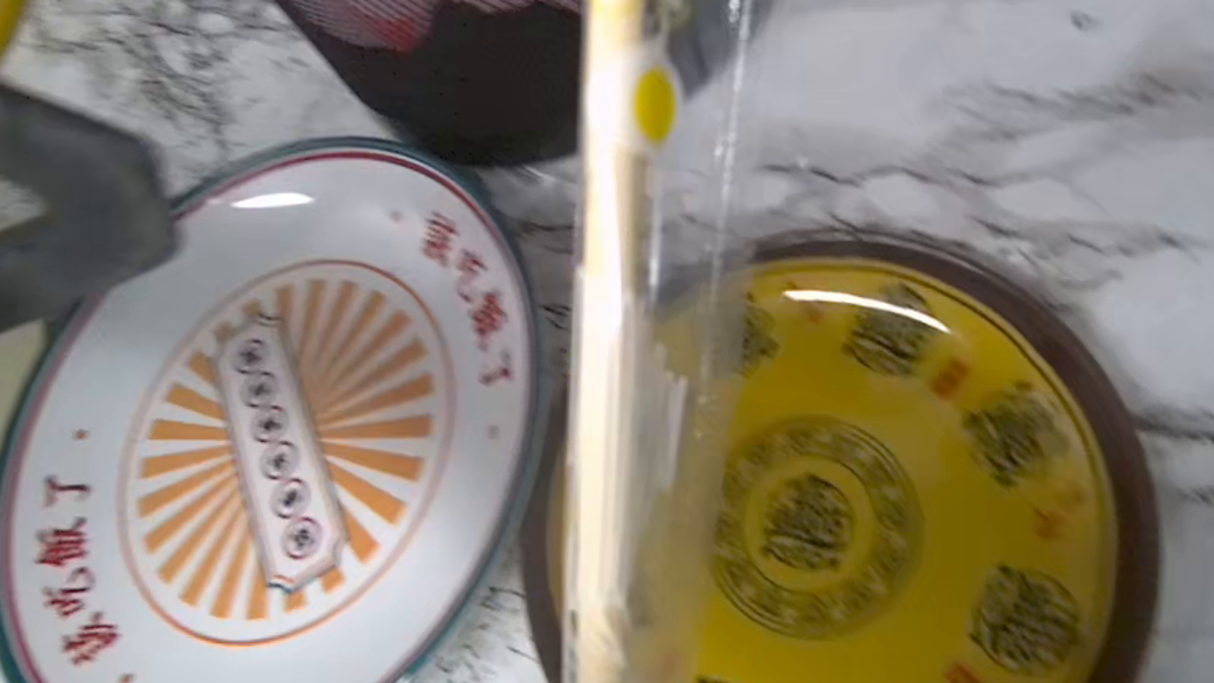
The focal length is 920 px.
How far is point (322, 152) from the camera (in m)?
0.33
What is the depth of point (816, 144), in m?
0.29
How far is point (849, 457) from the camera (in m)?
0.24
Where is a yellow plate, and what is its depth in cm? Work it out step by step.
Pixel: (938, 556)
Opposite edges: (714, 536), (1151, 604)
Span in the image = √((1151 − 714)² + (604 − 536)²) = 442 px
Physical span ≈ 10.1 cm
Distance = focal length × physical span ÷ span in the image = 920 × 10.1 ÷ 442 = 21.0 cm
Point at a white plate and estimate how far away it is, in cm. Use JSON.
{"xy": [216, 590], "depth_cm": 28.9}
